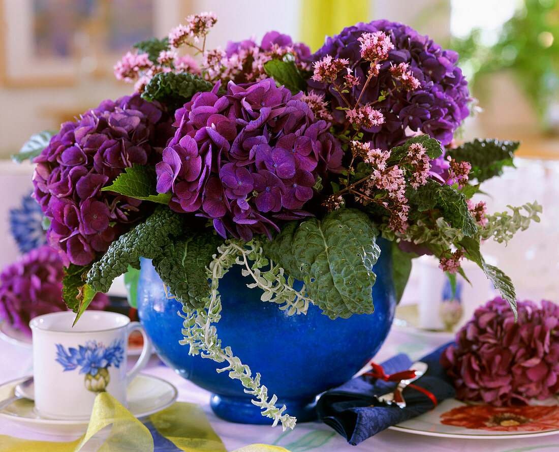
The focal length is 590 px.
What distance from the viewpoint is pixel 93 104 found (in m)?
3.65

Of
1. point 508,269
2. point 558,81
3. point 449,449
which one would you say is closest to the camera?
point 449,449

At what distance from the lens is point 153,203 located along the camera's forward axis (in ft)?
1.87

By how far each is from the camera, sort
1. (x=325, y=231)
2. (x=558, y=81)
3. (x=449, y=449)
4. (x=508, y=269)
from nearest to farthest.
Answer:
(x=325, y=231), (x=449, y=449), (x=508, y=269), (x=558, y=81)

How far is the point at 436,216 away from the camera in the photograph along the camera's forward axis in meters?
0.55

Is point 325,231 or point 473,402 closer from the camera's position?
point 325,231

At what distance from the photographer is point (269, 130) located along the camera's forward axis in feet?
1.65

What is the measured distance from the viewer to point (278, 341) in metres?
0.57

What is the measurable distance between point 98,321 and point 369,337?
0.33 metres

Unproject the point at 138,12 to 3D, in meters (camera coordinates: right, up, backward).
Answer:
(-0.89, 1.34, -3.70)

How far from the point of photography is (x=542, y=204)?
1143 mm

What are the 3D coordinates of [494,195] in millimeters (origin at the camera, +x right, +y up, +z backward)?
(439, 62, -1204)

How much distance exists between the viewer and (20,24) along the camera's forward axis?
3459 millimetres

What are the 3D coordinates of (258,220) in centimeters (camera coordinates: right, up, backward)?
(-2, 0, -49)

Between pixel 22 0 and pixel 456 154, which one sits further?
pixel 22 0

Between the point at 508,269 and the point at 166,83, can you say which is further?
the point at 508,269

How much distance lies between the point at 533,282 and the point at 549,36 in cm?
245

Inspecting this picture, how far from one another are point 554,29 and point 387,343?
2.76 m

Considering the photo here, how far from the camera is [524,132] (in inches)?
131

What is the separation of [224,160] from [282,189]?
54mm

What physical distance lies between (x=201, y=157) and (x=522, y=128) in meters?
3.20

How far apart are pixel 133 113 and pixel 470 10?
3090 millimetres

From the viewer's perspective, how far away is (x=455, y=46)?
3.04 metres
